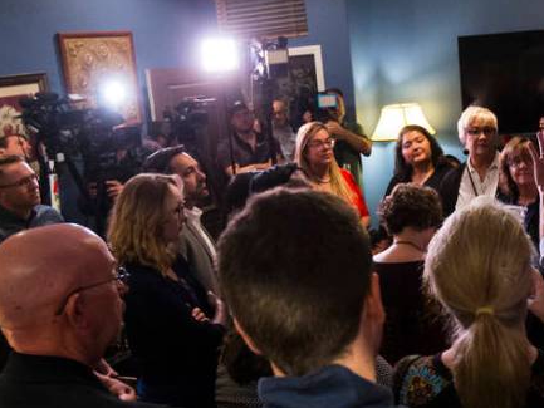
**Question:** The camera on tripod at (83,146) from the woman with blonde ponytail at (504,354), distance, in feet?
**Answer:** 9.7 feet

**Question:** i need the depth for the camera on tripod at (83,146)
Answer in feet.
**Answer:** 14.1 feet

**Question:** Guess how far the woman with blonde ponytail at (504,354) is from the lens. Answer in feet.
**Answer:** 6.1 feet

